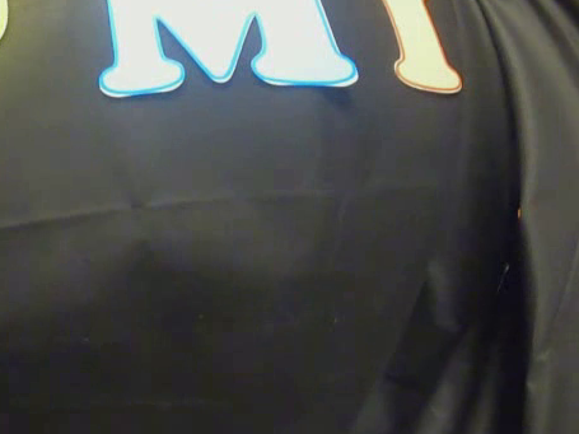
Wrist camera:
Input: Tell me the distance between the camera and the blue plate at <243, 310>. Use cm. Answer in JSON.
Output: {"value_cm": null}
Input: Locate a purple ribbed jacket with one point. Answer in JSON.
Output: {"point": null}
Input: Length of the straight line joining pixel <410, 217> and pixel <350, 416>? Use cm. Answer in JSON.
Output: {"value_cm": 51.3}
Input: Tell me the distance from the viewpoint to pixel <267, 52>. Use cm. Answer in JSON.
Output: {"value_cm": 56.6}
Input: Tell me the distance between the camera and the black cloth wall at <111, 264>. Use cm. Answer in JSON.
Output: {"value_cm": 55.1}
